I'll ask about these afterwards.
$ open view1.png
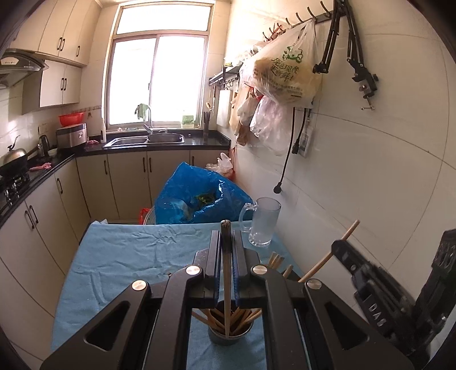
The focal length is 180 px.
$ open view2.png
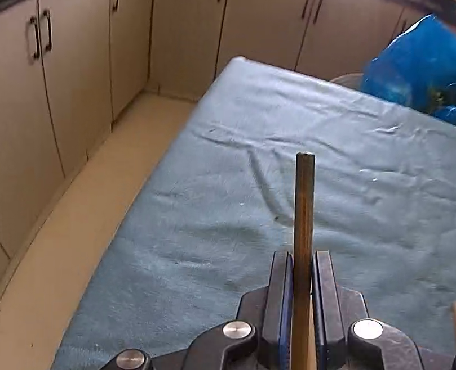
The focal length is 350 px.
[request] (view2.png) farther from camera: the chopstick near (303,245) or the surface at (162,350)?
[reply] Looking at the chopstick near (303,245) and the surface at (162,350), the one further back is the surface at (162,350).
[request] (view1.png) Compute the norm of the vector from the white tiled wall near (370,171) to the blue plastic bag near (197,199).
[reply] The blue plastic bag near (197,199) lies at a distance from the white tiled wall near (370,171) of about 30.6 in.
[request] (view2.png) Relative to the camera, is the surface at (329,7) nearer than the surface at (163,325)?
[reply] no
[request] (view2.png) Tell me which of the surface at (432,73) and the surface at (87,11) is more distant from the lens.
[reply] For the surface at (432,73) versus the surface at (87,11), the deeper object is the surface at (87,11).
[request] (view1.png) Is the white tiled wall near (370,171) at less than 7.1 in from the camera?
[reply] no
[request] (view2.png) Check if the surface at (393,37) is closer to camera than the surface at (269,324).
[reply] no
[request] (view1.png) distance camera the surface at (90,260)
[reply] From the lens, the surface at (90,260) is about 15.1 in away.
